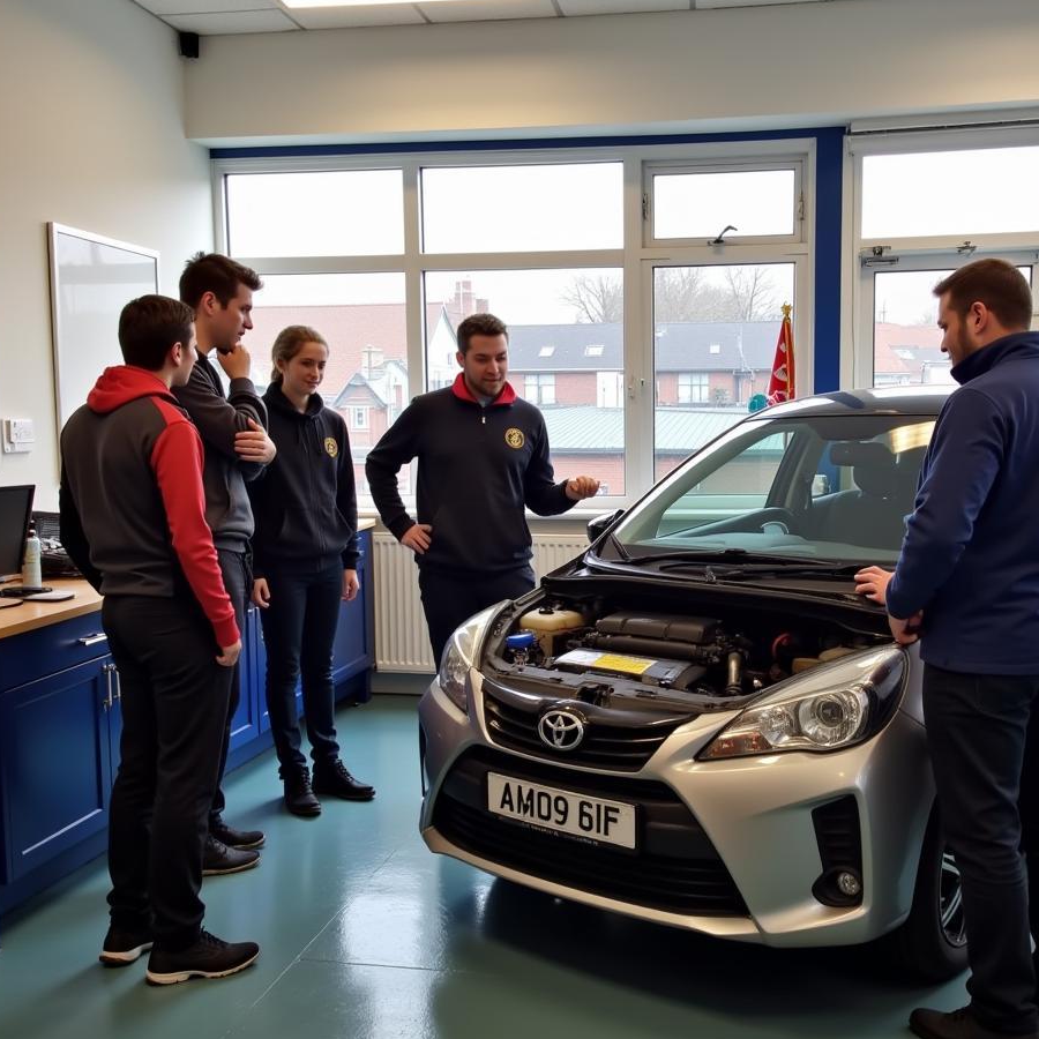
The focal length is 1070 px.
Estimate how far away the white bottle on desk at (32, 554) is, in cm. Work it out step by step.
Opposite edges: (32, 526), (32, 590)
Actual size ~ 19.4 cm
Size in the image = 590 - 526 = 64 px
Distance = focal length * actual size / size in the image = 1070 * 19.4 / 64 = 324.3 cm
